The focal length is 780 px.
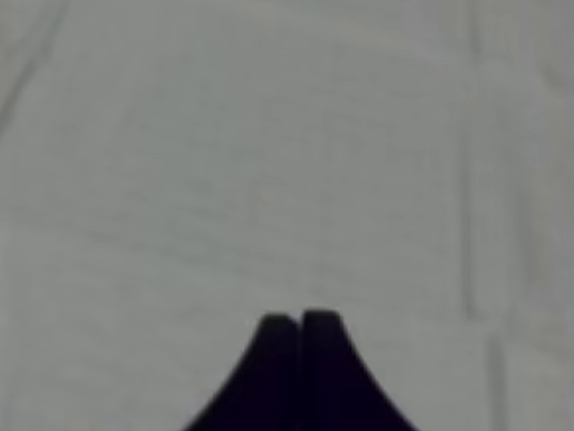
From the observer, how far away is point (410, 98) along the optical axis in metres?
0.400

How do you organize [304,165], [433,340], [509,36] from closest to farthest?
[433,340] → [304,165] → [509,36]

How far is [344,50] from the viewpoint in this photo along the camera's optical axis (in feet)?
1.360

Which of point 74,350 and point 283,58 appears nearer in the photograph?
point 74,350

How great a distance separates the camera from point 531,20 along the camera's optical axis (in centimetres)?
47.4

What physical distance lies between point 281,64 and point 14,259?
17.5 cm

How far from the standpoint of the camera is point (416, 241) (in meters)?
0.344

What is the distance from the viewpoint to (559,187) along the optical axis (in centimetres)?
38.5

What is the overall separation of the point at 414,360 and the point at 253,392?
0.230 meters

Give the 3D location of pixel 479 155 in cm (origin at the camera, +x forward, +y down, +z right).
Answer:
(38.5, -3.0, 9.8)

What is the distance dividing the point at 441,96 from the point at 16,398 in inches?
10.53

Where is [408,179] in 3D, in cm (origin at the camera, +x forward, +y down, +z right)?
(36.5, -1.7, 5.8)

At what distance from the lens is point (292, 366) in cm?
9.5

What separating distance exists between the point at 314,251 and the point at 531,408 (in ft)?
0.372

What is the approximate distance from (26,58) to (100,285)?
13.4 centimetres

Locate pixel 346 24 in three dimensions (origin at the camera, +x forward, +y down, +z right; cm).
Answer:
(42.9, -10.8, 3.4)

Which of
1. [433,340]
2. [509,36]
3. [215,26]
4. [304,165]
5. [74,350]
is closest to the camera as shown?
[74,350]

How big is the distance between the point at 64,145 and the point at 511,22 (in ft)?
0.956

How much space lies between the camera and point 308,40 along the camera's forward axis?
412 mm

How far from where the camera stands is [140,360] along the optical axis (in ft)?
0.919

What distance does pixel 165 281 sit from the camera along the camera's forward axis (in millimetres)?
304

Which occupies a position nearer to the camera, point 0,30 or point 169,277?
point 169,277

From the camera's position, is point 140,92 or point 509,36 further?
point 509,36
